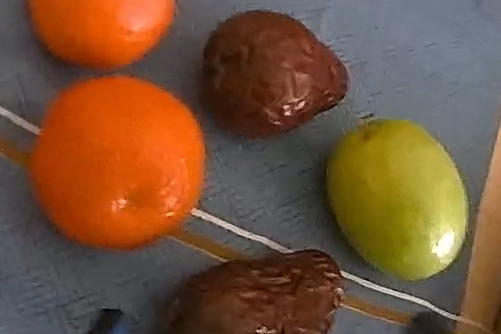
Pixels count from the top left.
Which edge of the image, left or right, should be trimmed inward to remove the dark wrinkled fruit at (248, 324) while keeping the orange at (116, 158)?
right
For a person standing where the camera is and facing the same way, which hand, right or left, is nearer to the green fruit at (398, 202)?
right
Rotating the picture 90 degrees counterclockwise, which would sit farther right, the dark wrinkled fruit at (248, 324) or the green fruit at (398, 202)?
the dark wrinkled fruit
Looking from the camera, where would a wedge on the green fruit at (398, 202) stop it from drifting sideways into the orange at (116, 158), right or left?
left
